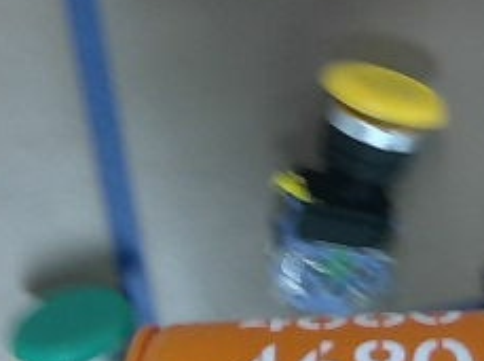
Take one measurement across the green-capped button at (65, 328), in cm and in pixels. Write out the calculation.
True size ≈ 3.7 cm
Edges: (13, 342), (132, 312)
Size in the image = √((132 − 13)² + (342 − 312)²) = 123 px
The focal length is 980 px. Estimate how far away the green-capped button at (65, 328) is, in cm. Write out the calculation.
Depth = focal length × true size / size in the image = 980 × 3.7 / 123 = 29.5 cm
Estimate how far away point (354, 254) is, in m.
0.309
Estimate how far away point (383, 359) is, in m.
0.135
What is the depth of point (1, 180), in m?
0.314
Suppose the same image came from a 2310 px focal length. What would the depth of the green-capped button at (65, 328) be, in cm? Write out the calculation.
Depth = focal length × true size / size in the image = 2310 × 3.7 / 123 = 69.5 cm
